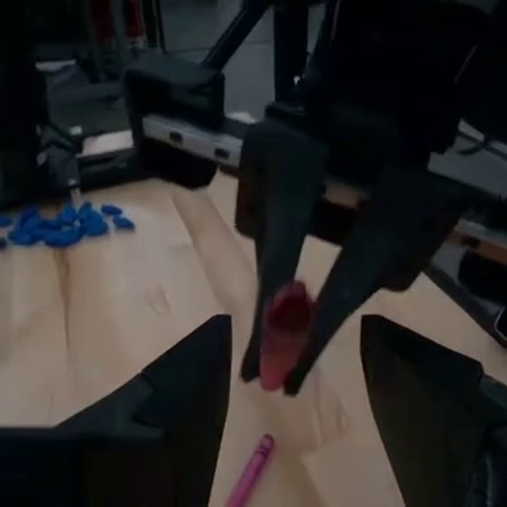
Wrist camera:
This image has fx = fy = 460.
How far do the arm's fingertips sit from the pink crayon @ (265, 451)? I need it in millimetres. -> ~223 millimetres
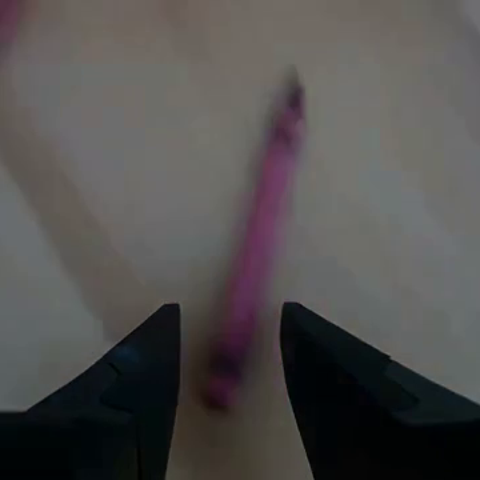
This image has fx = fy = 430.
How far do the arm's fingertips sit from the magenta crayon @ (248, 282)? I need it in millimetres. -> ~10 millimetres
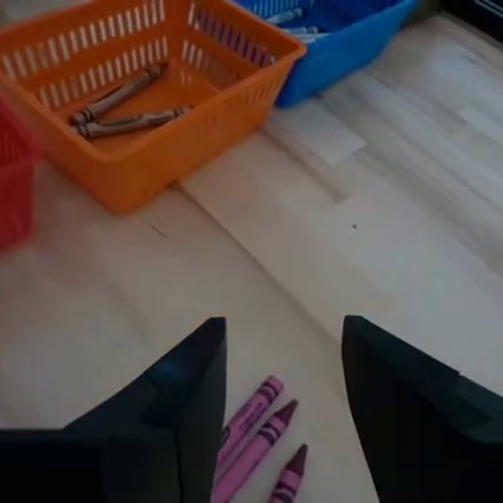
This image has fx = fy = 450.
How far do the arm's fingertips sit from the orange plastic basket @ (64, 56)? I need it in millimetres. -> ~235 millimetres
